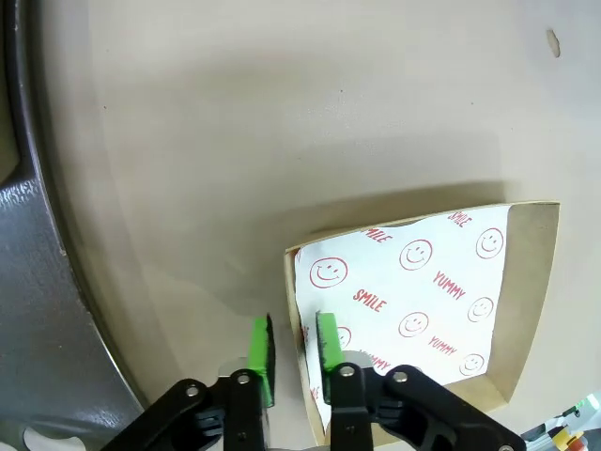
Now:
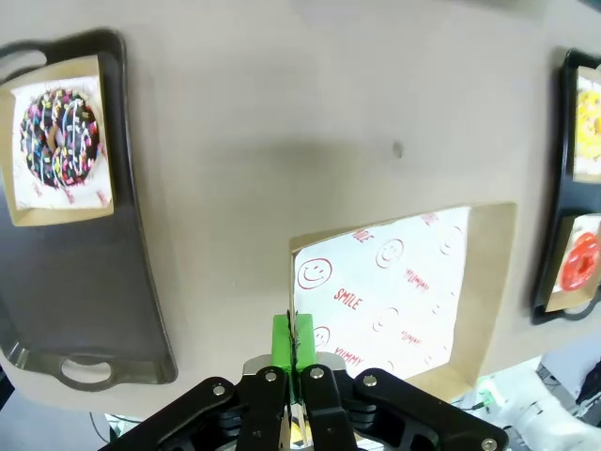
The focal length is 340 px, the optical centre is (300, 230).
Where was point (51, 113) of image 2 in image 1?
out of view
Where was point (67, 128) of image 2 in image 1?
out of view
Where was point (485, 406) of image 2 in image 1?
[575, 409]
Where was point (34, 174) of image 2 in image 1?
out of view
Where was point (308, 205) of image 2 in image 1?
[422, 140]
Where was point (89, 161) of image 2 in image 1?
out of view
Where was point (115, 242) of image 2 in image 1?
[34, 253]
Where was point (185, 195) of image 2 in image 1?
[148, 138]
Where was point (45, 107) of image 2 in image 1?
out of view
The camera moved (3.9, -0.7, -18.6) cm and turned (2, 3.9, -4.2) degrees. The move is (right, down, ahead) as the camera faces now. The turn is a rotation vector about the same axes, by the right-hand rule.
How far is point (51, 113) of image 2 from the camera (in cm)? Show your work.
Match in image 1: out of view, so can't triangulate
Depth by eye ~ 23.0 cm
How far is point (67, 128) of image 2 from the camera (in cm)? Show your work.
Match in image 1: out of view, so can't triangulate
Depth by eye ~ 23.9 cm
